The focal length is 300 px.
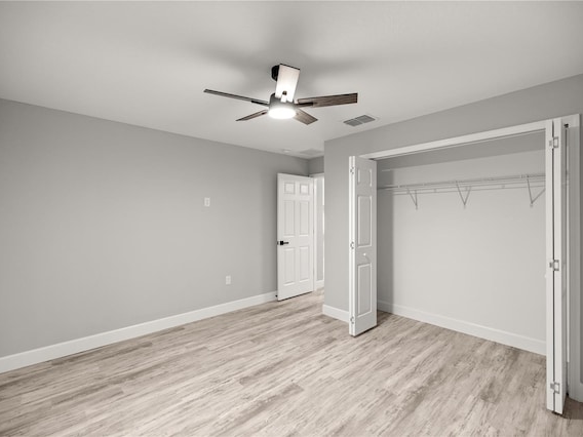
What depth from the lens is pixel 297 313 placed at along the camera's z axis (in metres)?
4.57

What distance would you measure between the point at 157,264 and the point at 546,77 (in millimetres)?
4593

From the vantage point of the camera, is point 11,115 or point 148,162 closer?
point 11,115

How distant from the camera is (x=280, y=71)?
200cm

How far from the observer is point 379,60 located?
2.20 meters

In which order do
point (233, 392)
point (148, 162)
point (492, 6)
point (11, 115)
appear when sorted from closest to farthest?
point (492, 6)
point (233, 392)
point (11, 115)
point (148, 162)

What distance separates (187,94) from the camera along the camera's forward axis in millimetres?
2862

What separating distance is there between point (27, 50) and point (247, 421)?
3049 mm

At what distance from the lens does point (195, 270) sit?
4.35 m

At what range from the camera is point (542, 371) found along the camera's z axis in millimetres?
2707

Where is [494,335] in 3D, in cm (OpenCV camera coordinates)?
(235, 136, 338)

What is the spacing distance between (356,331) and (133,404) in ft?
7.83

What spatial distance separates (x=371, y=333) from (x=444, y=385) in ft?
3.88

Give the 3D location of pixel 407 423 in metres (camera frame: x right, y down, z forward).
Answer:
(0.84, 1.47, 2.11)

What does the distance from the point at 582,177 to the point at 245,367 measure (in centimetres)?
339

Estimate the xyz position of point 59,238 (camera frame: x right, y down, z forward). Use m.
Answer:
(-2.50, 0.22, 3.28)

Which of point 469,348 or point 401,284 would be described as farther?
point 401,284

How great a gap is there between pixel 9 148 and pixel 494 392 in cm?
498

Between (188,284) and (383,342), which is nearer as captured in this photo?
(383,342)

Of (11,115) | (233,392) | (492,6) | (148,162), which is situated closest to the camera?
(492,6)

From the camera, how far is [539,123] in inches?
97.4

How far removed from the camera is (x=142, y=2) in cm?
165

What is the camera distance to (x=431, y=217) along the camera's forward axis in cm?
397
